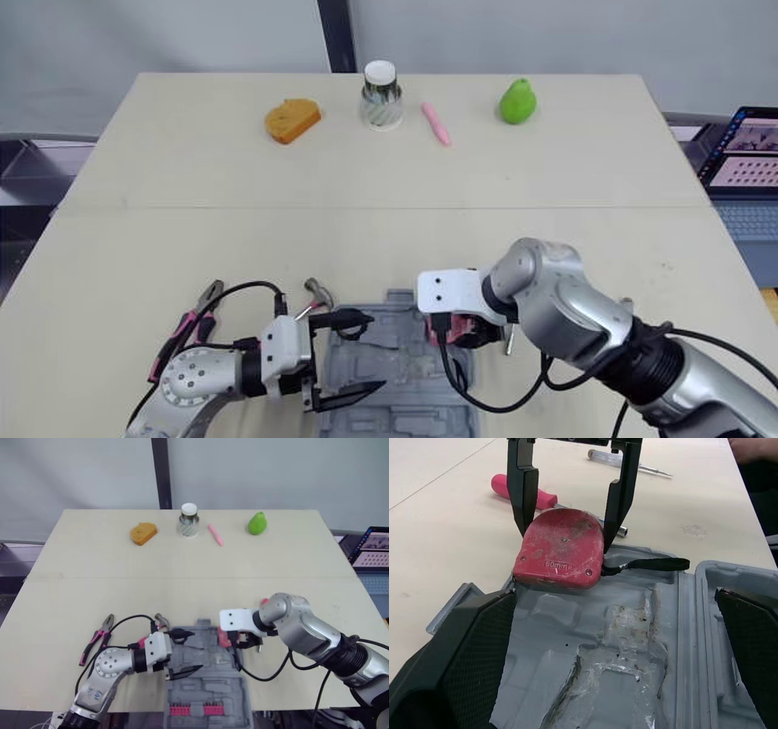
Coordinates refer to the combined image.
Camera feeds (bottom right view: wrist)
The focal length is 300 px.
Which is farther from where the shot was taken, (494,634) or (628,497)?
(628,497)

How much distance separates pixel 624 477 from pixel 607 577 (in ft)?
0.243

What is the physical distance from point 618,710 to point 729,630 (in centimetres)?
8.1

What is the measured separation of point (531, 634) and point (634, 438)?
0.444 ft

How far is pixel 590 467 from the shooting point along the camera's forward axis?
0.427 m

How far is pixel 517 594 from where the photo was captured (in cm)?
20.7

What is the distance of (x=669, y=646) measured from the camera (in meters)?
0.178

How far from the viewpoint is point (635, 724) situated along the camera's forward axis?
14.6cm

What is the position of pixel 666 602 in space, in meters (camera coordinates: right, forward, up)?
(0.056, 0.204, -0.013)

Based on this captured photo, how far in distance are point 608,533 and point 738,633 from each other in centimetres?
13.6

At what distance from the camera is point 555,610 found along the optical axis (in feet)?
0.652

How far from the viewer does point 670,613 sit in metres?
0.197

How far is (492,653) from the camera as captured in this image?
80 millimetres

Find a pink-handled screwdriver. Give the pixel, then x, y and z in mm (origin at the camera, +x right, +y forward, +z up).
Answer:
(546, 500), at (-41, 324, 90)

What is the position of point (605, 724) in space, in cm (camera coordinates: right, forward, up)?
(1.0, 14.6, -6.8)

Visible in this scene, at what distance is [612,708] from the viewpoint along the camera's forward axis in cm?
15.2

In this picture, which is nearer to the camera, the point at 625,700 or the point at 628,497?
the point at 625,700

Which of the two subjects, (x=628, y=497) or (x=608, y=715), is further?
(x=628, y=497)
